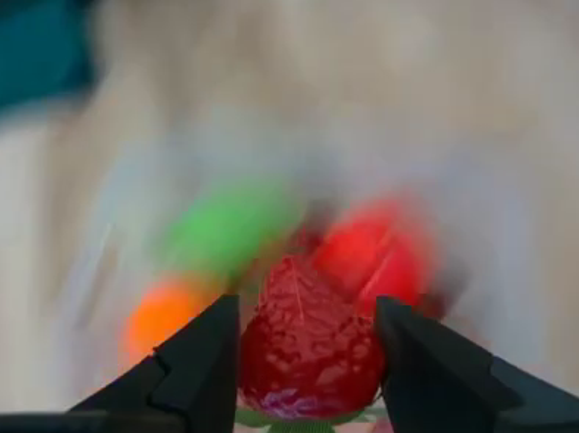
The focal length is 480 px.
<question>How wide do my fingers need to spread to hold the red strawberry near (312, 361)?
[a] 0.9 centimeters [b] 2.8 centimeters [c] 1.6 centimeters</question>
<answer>[b]</answer>
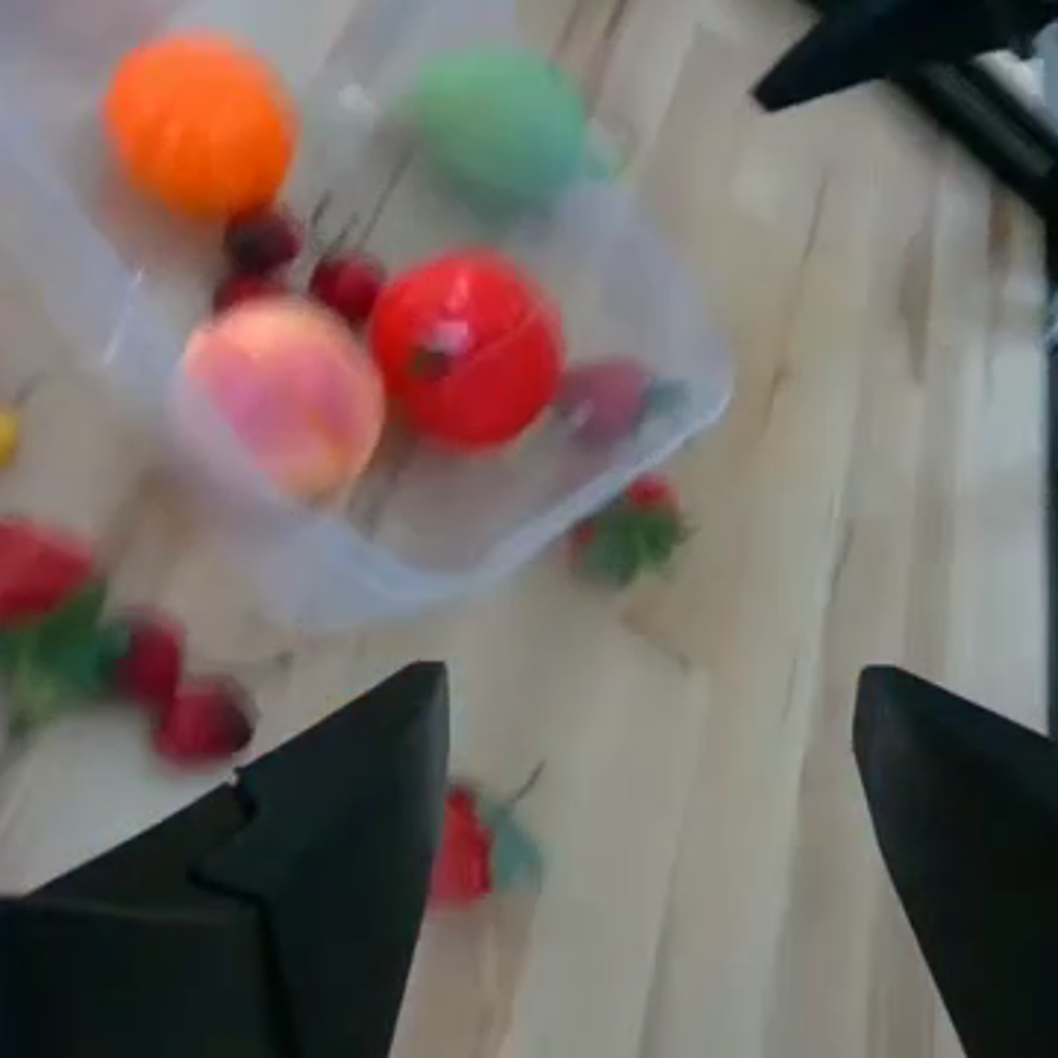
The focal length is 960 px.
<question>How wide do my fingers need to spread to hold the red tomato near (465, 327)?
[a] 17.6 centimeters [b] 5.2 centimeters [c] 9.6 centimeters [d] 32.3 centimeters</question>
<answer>[b]</answer>
